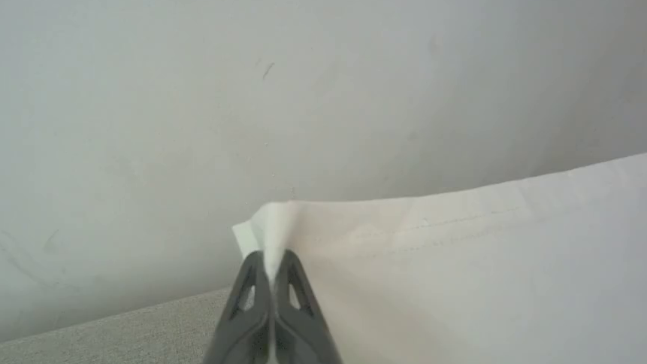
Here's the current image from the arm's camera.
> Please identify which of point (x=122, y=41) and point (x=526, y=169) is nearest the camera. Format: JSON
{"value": "point (x=122, y=41)"}
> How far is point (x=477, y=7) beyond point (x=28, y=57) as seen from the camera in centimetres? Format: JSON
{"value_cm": 8.3}
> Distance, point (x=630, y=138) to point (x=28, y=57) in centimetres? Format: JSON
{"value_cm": 62.5}
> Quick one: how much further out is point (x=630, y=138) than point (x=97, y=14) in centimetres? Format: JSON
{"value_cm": 26.3}
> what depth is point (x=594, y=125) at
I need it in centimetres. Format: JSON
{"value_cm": 44.6}
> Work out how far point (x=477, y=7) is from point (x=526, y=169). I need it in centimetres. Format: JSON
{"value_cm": 22.7}
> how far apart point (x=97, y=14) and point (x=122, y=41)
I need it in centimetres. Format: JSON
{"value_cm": 2.1}
